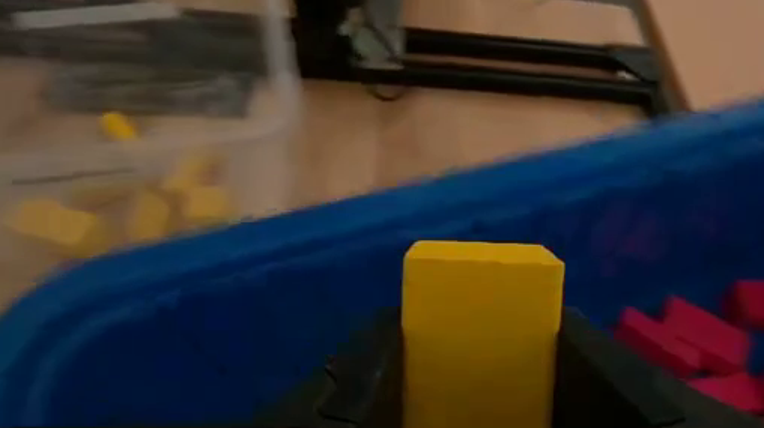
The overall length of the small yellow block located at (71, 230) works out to 7.6 cm.
